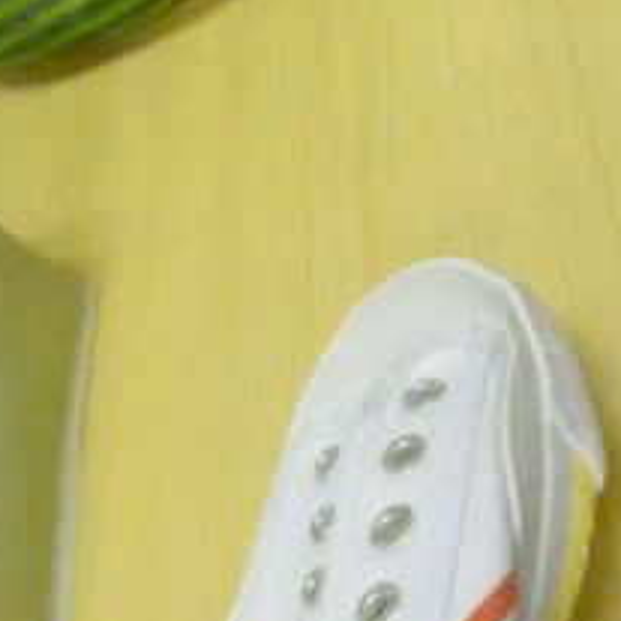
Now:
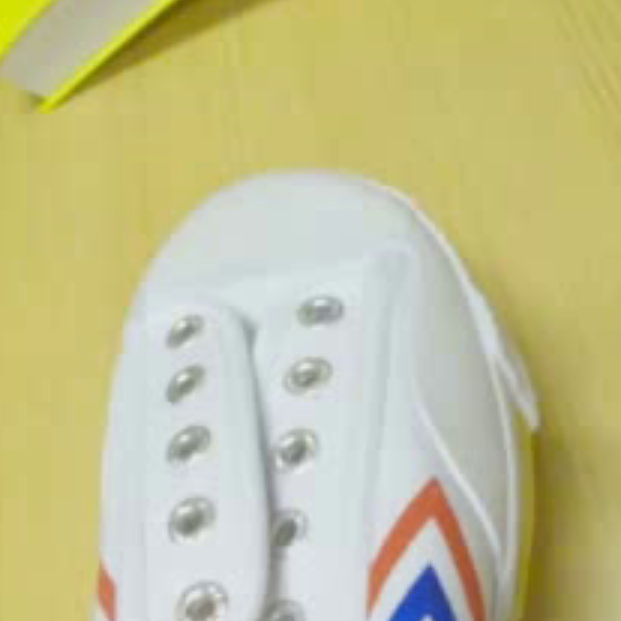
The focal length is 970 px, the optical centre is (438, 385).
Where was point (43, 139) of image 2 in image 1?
out of view
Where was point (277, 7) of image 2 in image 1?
out of view
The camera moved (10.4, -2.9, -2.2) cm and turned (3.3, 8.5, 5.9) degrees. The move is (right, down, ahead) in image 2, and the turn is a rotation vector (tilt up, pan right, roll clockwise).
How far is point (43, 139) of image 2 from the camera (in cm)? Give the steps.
Match in image 1: out of view, so can't triangulate
Depth by eye ≈ 39.4 cm
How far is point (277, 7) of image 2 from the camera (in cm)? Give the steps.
Match in image 1: out of view, so can't triangulate
Depth by eye ≈ 38.3 cm
